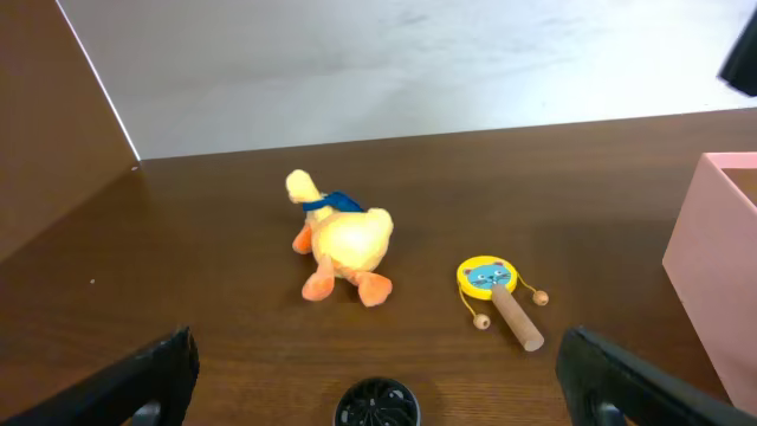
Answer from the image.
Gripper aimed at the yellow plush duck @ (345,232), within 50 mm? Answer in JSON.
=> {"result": false}
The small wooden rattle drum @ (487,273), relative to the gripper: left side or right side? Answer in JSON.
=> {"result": "right"}
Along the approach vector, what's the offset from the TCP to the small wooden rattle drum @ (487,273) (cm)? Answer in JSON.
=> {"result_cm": 20.3}
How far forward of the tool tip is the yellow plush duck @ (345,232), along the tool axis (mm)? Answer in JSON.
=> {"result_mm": 225}
